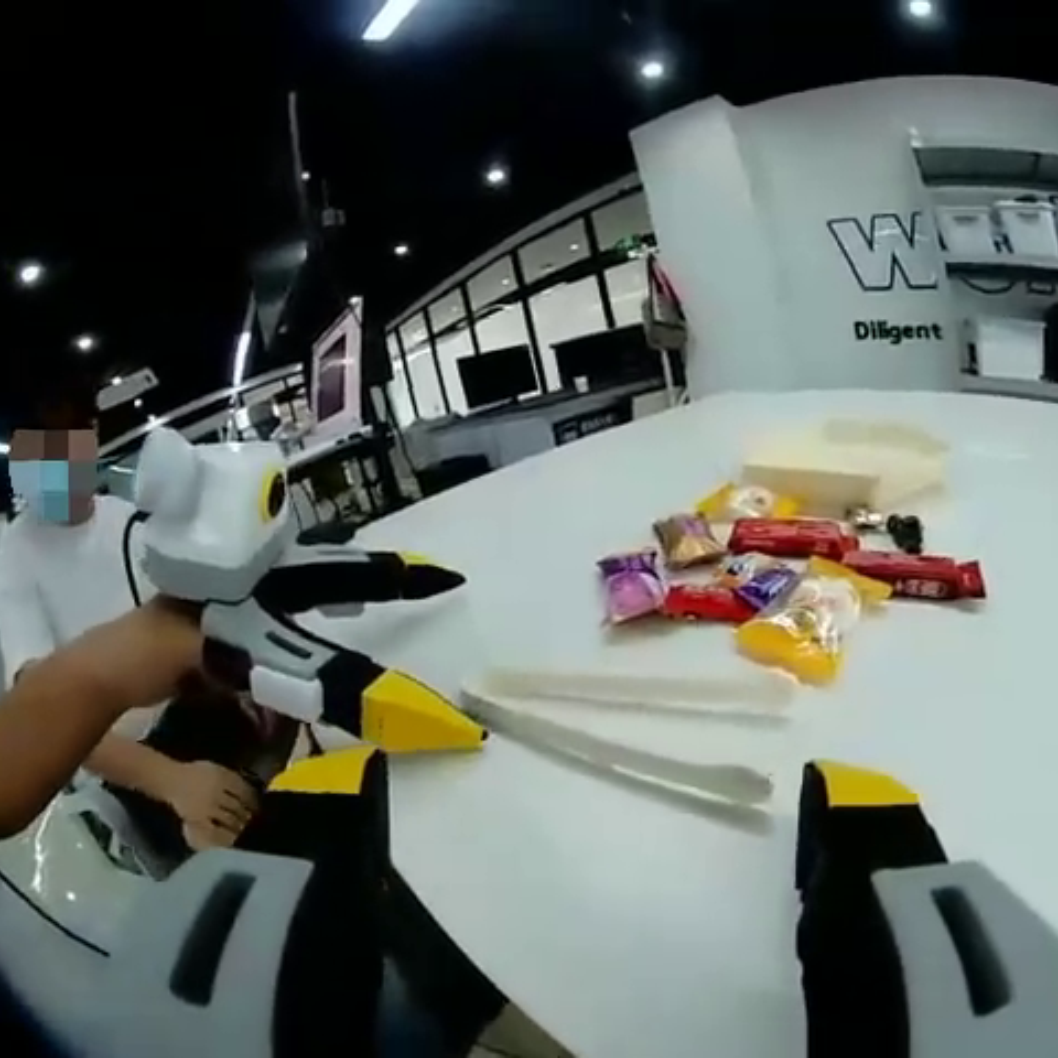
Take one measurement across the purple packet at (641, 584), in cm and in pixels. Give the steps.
True size ≈ 3.2 cm
Edge pixels: (604, 591), (663, 581)
Size in the image = √((663 - 604)² + (591 - 581)²) = 60 px
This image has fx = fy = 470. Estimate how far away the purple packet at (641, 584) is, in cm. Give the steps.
Distance = focal length × true size / size in the image = 470 × 3.2 / 60 = 25.1 cm
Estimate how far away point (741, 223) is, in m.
2.010
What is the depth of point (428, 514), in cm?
57.4
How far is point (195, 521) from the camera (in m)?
0.144
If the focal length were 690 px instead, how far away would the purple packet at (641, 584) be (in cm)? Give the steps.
Distance = focal length × true size / size in the image = 690 × 3.2 / 60 = 36.8 cm
